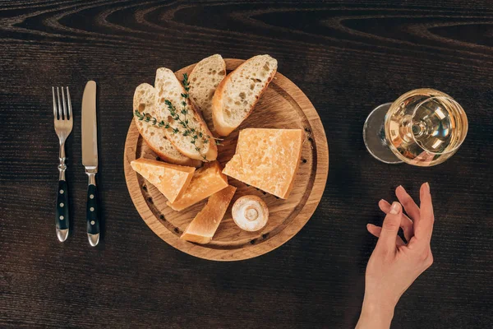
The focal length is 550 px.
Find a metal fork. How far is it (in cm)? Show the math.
Pixel: (62, 133)
Endpoints: (62, 87), (62, 240)
Apparent size = 240 - 87 = 153 px
Actual size: about 20.9 cm
Depth = focal length * actual size / apparent size = 550 * 20.9 / 153 = 75.1 cm
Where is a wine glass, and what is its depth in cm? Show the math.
Pixel: (416, 128)
Endpoints: (363, 138), (467, 119)
Apparent size = sqrt((467 - 363)^2 + (138 - 119)^2) = 106 px
Actual size: about 13.1 cm
Depth = focal length * actual size / apparent size = 550 * 13.1 / 106 = 68.0 cm
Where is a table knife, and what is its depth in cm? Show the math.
Pixel: (90, 159)
Endpoints: (89, 82), (94, 245)
Apparent size = sqrt((94 - 89)^2 + (245 - 82)^2) = 163 px
Actual size: about 22.1 cm
Depth = focal length * actual size / apparent size = 550 * 22.1 / 163 = 74.6 cm
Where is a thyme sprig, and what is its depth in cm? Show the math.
Pixel: (179, 119)
Endpoints: (164, 103), (218, 144)
Apparent size = sqrt((218 - 164)^2 + (144 - 103)^2) = 68 px
Actual size: about 8.6 cm
Depth = focal length * actual size / apparent size = 550 * 8.6 / 68 = 69.6 cm
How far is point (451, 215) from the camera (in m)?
0.752
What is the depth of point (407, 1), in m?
0.749
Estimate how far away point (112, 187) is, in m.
0.753
